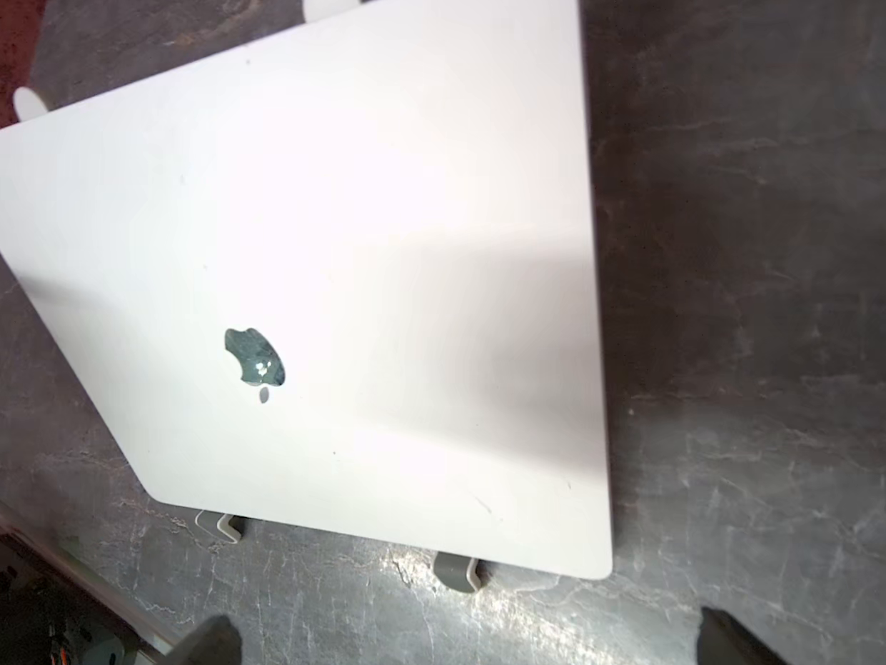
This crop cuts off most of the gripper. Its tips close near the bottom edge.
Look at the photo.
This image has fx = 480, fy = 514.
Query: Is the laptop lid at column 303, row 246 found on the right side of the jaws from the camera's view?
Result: no
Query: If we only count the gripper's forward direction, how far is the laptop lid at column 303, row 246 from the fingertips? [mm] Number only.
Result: 122
